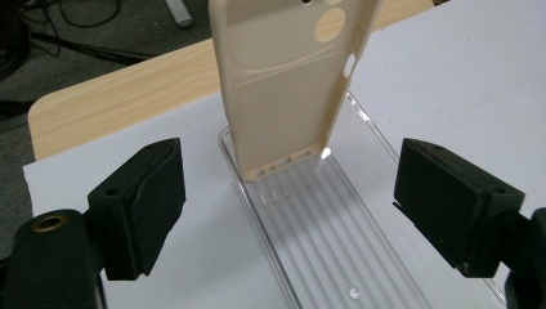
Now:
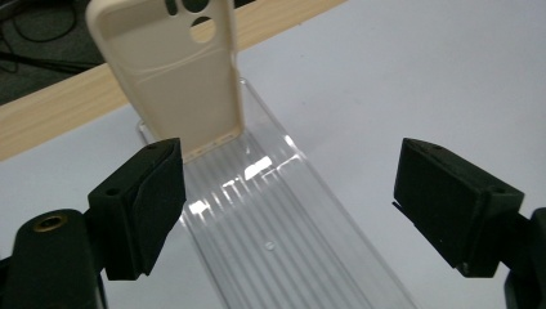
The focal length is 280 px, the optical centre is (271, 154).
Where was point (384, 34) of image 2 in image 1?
[481, 46]
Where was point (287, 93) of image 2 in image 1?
[372, 107]
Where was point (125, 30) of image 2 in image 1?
[248, 16]
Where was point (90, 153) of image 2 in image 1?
hidden
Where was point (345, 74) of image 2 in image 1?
[438, 90]
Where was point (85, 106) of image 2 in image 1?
[141, 100]
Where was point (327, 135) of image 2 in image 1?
hidden
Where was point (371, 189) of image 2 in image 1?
hidden
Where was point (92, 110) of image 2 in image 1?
[147, 105]
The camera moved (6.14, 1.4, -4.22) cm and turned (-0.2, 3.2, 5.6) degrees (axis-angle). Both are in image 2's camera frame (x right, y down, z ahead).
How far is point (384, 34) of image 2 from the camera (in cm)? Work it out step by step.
In image 1: (481, 46)
Lens distortion: small
With the camera's turn undone = (481, 46) rotated by (0.2, -3.2, -5.6) degrees = (447, 30)
Disparity in x = 447 − 384 = 63 px
Pixels from centre = 447 − 271 = 176 px
Depth = (focal length × move right − pixels from centre × move ahead) / disparity = (280 × 6.14 − 176 × (-4.22)) / 63 = (1719.2 − (-742.72)) / 63 = 2461.92 / 63 = 39.1 cm
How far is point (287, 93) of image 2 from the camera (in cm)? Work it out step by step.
In image 1: (372, 107)
Lens distortion: small
With the camera's turn undone = (372, 107) rotated by (0.2, -3.2, -5.6) degrees = (350, 98)
Disparity in x = 350 − 287 = 63 px
Pixels from centre = 350 − 271 = 79 px
Depth = (focal length × move right − pixels from centre × move ahead) / disparity = (280 × 6.14 − 79 × (-4.22)) / 63 = (1719.2 − (-333.38)) / 63 = 2052.58 / 63 = 32.6 cm
